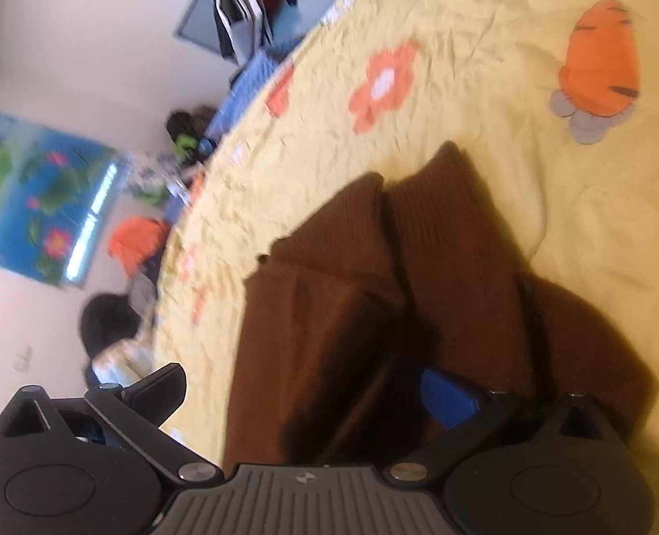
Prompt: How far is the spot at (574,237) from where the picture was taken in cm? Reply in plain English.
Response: The camera is separated from the spot at (574,237) by 12.3 cm.

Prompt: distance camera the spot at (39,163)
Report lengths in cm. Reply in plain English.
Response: The distance from the camera to the spot at (39,163) is 201.1 cm.

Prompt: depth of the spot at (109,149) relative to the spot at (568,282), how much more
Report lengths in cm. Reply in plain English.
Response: The front-to-back separation from the spot at (568,282) back to the spot at (109,149) is 230.8 cm.

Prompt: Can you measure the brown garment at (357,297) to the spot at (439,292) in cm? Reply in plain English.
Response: A string stretched from the brown garment at (357,297) to the spot at (439,292) would measure 3.5 cm.

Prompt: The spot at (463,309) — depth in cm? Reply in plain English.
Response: In this image, the depth of the spot at (463,309) is roughly 13.6 cm.

